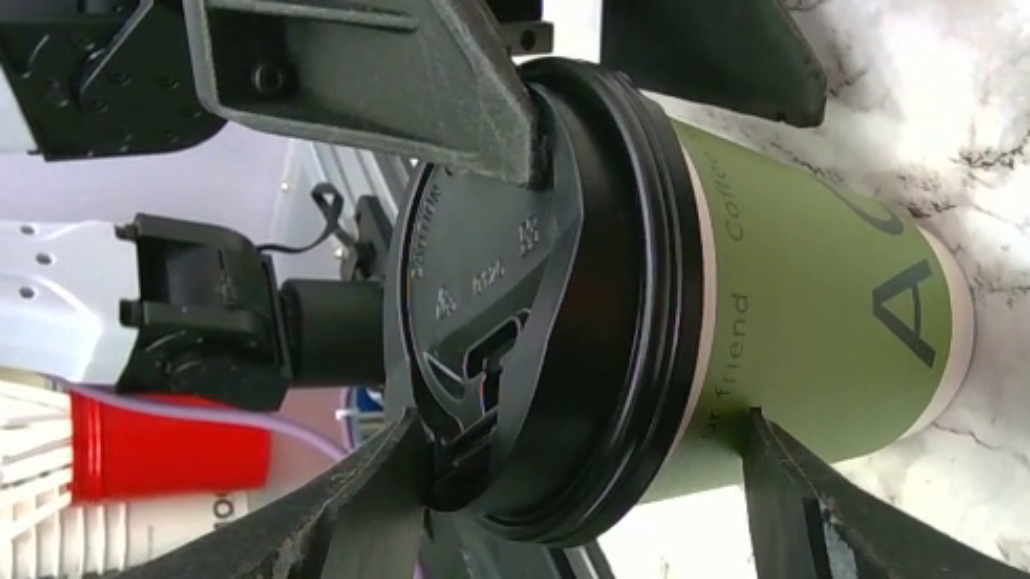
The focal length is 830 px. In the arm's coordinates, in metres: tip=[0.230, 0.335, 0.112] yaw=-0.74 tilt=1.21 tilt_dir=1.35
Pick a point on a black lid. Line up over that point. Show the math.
Black lid: at (542, 330)
Going straight down, the gripper lands at: (586, 444)
Gap right in the picture: about 0.021 m (measured in the arm's xy plane; from this camera angle, the point appears left of the landing spot)
Gap up in the picture: about 0.019 m
Picture right, in the arm's axes = (cos(yaw), sin(yaw)) = (cos(-0.74), sin(-0.74)) = (0.738, -0.674)
Picture up, in the arm's axes = (-sin(yaw), cos(yaw)) = (0.674, 0.738)
Move = gap right * picture right + gap up * picture up = 0.021 * (0.738, -0.674) + 0.019 * (0.674, 0.738) = (0.028, 0.000) m
Goal = tip + move = (0.230, 0.335) + (0.028, 0.000) = (0.258, 0.335) m
Distance to move = sqrt(0.028^2 + 0.000^2) = 0.028 m
Lined up to begin with (within 0.02 m)? 0.028 >= 0.02, so no
